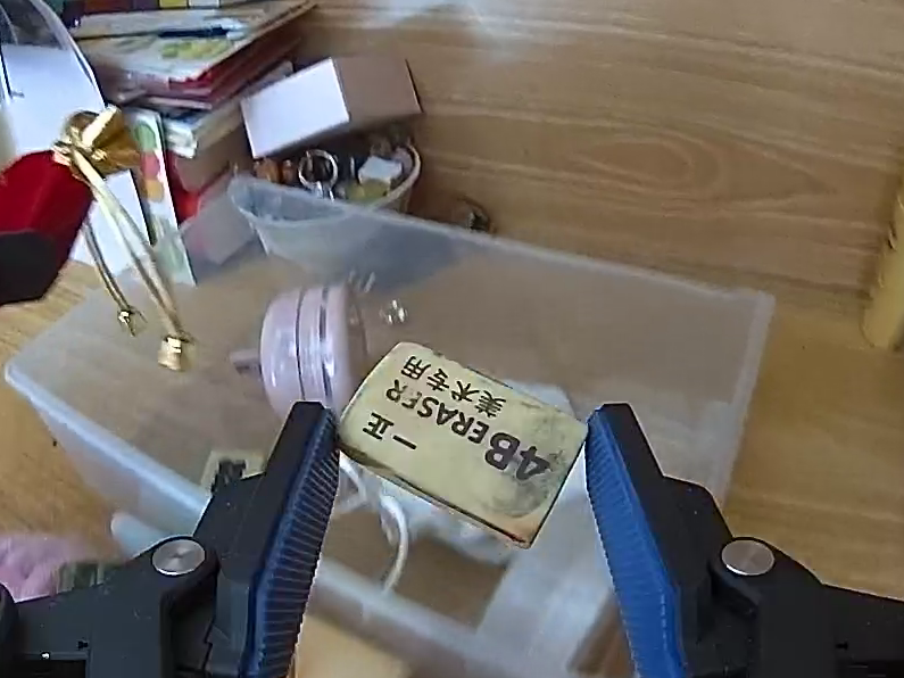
Compare the box seen at (350, 92) with the yellowed eraser seen at (439, 427): which one is closer to the camera?
[A] the box [B] the yellowed eraser
B
Tell me the width of the box seen at (350, 92) in the real world.
[A] 14 centimeters [B] 7 centimeters [C] 2 centimeters [D] 4 centimeters
D
What is the length of the box seen at (350, 92) at its widest or tallest, whichever is longer?
[A] 7 centimeters [B] 10 centimeters [C] 14 centimeters
B
The yellowed eraser seen at (439, 427): how long? Roughly is fine.
4 centimeters.
how far is the box seen at (350, 92) from the yellowed eraser seen at (439, 427) in real life
[A] 14 centimeters [B] 26 centimeters
B
